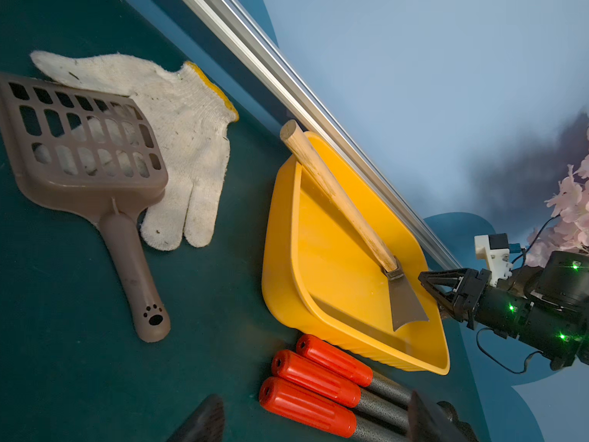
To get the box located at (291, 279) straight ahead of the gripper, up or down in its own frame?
The gripper should go down.
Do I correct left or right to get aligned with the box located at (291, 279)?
Pretty sure it's left.
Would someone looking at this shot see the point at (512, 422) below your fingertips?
Yes.
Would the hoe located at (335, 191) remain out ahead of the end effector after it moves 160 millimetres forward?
Yes.
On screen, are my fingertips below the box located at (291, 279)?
Yes.
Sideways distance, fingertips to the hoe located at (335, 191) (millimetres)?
24 millimetres to the right, roughly.
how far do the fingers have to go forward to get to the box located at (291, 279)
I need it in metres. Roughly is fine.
Approximately 0.12 metres.
